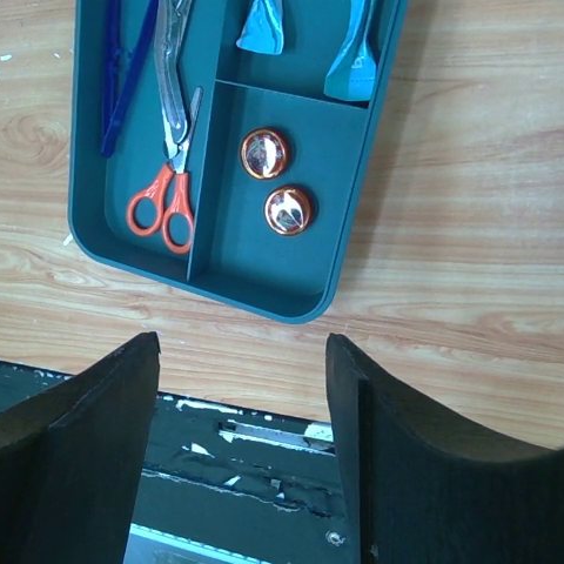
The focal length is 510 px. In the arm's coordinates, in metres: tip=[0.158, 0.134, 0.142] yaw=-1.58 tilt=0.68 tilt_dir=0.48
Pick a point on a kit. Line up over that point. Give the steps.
Kit: at (229, 91)
Spot straight below the gripper: (325, 264)
Gap right in the picture: about -0.053 m
Gap up in the picture: about 0.080 m
Picture right, in the arm's axes = (cos(yaw), sin(yaw)) = (cos(-1.58), sin(-1.58)) = (-0.009, -1.000)
Picture up, in the arm's axes = (-sin(yaw), cos(yaw)) = (1.000, -0.009)
Move = gap right * picture right + gap up * picture up = -0.053 * (-0.009, -1.000) + 0.080 * (1.000, -0.009) = (0.080, 0.052) m
New position = tip + move = (0.158, 0.134) + (0.080, 0.052) = (0.238, 0.186) m
Distance to move = sqrt(0.080^2 + 0.052^2) = 0.095 m
Lined up before moving (within 0.02 m)? 0.095 >= 0.02, so no
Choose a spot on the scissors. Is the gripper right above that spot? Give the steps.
Scissors: at (173, 169)
Spot straight below the gripper: (325, 264)
Gap right in the picture: about -0.092 m
Gap up in the picture: about 0.040 m
Picture right, in the arm's axes = (cos(yaw), sin(yaw)) = (cos(-1.58), sin(-1.58)) = (-0.009, -1.000)
Picture up, in the arm's axes = (-sin(yaw), cos(yaw)) = (1.000, -0.009)
Move = gap right * picture right + gap up * picture up = -0.092 * (-0.009, -1.000) + 0.040 * (1.000, -0.009) = (0.041, 0.092) m
New position = tip + move = (0.158, 0.134) + (0.041, 0.092) = (0.199, 0.226) m
Distance to move = sqrt(0.041^2 + 0.092^2) = 0.101 m
Lined up (within 0.02 m)? 0.101 >= 0.02, so no
